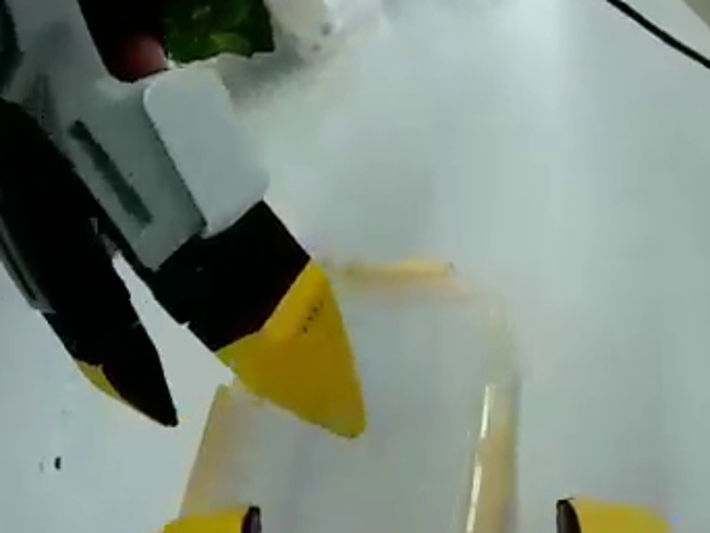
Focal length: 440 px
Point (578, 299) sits 21 centimetres from the camera.
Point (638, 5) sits 39 centimetres from the camera.
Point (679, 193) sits 23 centimetres from the camera.
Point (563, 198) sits 26 centimetres from the camera.
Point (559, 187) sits 26 centimetres from the camera.
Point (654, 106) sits 28 centimetres from the camera.
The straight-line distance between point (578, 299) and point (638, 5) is 45 centimetres.
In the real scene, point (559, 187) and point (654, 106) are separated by 13 centimetres, point to point.
